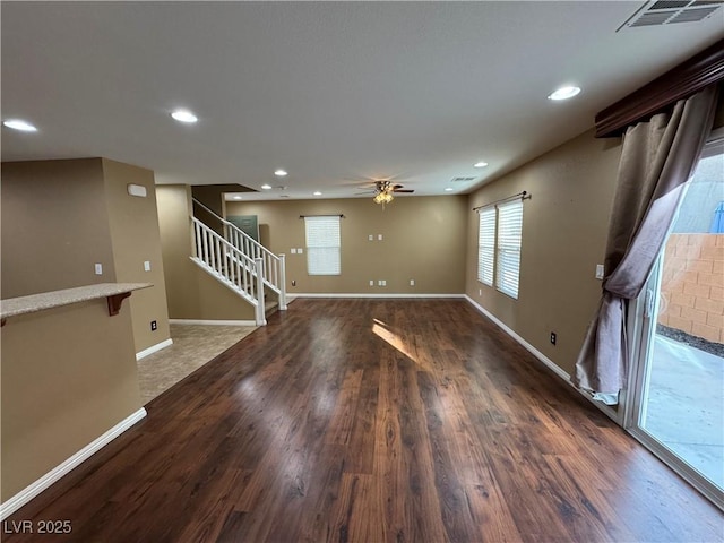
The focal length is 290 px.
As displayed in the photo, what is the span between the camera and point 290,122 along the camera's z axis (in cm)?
231

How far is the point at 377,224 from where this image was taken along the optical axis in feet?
22.8

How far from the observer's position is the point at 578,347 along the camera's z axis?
269 cm

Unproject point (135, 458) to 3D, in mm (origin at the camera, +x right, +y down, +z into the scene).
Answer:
(-1533, 1265, 1934)

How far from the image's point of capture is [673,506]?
5.10ft

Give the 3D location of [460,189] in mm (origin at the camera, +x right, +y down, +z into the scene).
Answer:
(2051, -1699, 5930)

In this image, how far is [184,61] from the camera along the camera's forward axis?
149 centimetres

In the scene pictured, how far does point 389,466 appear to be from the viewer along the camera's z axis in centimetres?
183

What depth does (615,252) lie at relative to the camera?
6.91 feet

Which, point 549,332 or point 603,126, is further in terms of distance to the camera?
point 549,332

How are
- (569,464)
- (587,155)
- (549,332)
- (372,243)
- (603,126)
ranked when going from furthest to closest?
(372,243)
(549,332)
(587,155)
(603,126)
(569,464)

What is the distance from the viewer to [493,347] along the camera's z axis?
381cm

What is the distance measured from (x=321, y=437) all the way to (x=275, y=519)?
645mm

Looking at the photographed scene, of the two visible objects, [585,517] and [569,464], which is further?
[569,464]

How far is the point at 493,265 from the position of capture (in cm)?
502

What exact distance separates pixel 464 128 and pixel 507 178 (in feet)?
7.72

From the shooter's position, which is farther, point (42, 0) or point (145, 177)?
point (145, 177)

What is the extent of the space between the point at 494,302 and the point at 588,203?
266cm

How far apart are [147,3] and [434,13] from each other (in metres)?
1.16

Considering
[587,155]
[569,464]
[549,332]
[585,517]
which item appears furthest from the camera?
[549,332]

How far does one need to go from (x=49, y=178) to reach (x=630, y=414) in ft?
19.7

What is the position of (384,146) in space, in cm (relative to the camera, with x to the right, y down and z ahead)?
(23, -129, 295)

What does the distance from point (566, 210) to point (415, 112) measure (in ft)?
6.38
